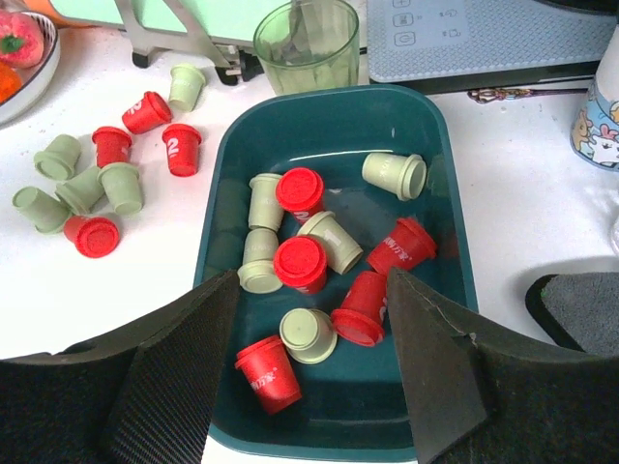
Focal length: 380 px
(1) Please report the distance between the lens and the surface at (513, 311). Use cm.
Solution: around 25.6 cm
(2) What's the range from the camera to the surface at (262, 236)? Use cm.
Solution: around 28.7 cm
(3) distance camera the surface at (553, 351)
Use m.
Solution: around 0.068 m
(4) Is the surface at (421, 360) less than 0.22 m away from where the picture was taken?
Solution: yes
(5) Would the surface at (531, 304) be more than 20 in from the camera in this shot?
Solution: no
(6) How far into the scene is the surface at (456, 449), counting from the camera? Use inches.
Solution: around 3.1 in
